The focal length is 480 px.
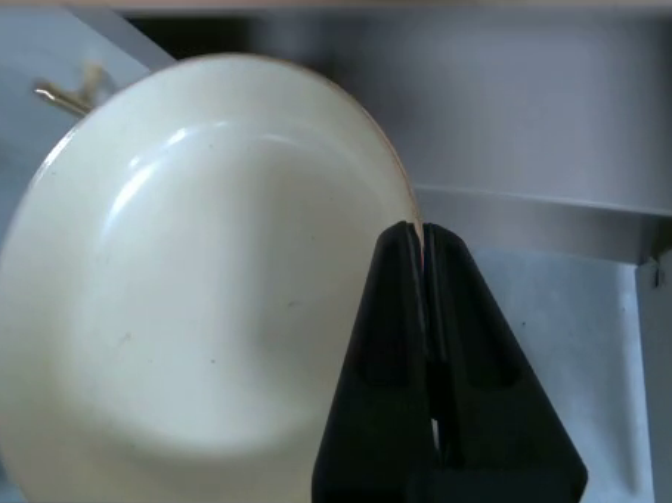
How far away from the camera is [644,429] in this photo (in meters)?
0.702

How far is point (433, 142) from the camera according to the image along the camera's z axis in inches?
18.66

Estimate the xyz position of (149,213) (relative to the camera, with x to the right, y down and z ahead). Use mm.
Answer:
(-70, -15, 192)

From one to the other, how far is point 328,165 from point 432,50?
368mm

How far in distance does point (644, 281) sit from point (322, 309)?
611 mm

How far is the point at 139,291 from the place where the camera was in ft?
0.624

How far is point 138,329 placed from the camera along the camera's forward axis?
0.615ft

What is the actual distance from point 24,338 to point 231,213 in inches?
3.26

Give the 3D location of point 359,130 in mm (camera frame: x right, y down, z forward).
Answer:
(8, -38, 150)

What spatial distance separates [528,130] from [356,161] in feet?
1.124

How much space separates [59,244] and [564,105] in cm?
41.8

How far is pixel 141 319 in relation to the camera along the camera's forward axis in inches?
7.40

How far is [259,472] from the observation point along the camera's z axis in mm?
163

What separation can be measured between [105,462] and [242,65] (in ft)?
0.462

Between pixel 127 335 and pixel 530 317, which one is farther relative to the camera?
pixel 530 317

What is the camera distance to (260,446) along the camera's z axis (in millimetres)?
168

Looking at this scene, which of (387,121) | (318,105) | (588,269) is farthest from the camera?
(588,269)

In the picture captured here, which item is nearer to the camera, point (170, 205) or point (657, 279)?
point (170, 205)

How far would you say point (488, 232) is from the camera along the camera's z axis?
70.7cm

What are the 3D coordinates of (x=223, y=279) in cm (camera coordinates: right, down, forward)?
(-4.1, 1.0, 18.4)

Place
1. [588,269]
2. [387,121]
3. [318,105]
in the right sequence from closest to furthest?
[318,105]
[387,121]
[588,269]

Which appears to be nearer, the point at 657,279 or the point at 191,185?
the point at 191,185

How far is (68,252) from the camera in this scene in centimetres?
19.0
